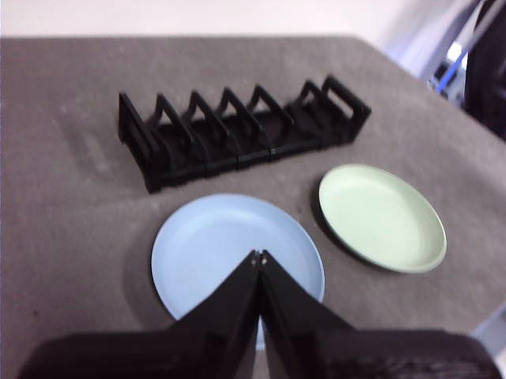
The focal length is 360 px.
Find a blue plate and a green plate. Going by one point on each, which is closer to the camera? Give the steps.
Blue plate: at (230, 253), depth ≈ 44.3 cm
Green plate: at (381, 215), depth ≈ 56.1 cm
Depths: 44.3 < 56.1
Closer: blue plate
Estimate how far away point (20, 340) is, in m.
0.320
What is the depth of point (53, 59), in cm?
61.0
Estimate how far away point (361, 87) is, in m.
0.865
